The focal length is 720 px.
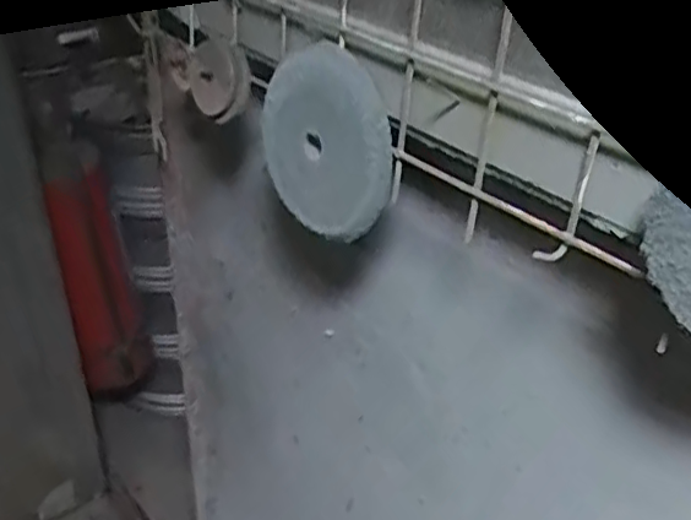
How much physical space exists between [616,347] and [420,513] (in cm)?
24.9

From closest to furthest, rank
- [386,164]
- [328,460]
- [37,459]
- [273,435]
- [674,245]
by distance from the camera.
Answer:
[674,245]
[386,164]
[328,460]
[273,435]
[37,459]

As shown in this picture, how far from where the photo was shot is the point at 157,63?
567 mm

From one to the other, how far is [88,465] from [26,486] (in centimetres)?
12.0

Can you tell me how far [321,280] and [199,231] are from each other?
15.5 centimetres

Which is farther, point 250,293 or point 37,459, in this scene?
point 37,459

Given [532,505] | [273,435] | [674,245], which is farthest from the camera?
[273,435]

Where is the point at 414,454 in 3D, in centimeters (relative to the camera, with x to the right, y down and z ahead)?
(5.2, 14.7, 54.6)

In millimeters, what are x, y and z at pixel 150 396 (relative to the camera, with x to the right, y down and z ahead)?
(-462, 323, 1710)

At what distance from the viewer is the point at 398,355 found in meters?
0.53

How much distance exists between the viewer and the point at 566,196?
32.1 centimetres

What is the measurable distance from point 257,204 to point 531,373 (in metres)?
0.26

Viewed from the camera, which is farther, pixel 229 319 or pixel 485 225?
pixel 229 319

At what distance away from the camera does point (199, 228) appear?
657mm

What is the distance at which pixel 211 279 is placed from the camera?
690mm

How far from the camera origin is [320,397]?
0.63 m

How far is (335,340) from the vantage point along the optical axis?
57.9 cm

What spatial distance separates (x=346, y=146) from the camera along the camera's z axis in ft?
1.30

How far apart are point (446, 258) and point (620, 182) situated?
0.16 m

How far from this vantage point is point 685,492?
38.6 cm

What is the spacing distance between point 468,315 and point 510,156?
0.15 metres

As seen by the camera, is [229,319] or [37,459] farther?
[37,459]

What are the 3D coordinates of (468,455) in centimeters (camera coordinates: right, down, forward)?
(8.6, 13.6, 50.3)
